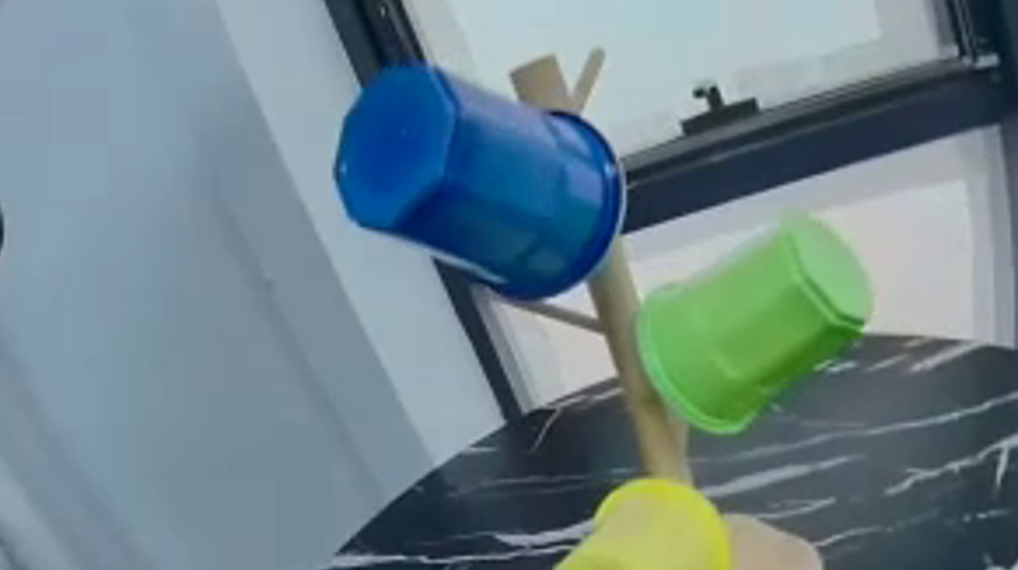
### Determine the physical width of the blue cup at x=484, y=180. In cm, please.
Approximately 5.1 cm

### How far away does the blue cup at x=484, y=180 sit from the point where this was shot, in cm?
Approximately 13.8 cm

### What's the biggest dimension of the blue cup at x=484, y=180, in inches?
Approximately 3.8 in

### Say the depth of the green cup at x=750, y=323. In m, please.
Approximately 0.184 m

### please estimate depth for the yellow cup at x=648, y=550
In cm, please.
Approximately 19.8 cm

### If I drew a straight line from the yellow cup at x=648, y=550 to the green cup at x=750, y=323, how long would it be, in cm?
Approximately 9.8 cm

